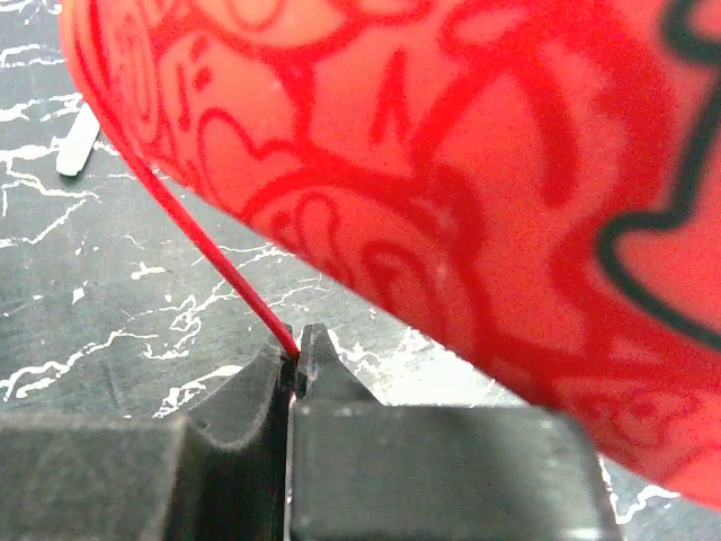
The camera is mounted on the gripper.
Operator: Guess how far pixel (x=393, y=354) is from the lens. Roughly is fine.
Robot: ~272 mm
Operator: So how far away from us is pixel (x=14, y=108) in this picture? Roughly is fine.
Robot: ~274 mm
Operator: Find the distance between pixel (x=248, y=339) and the camera. Roughly is fine.
Robot: ~248 mm
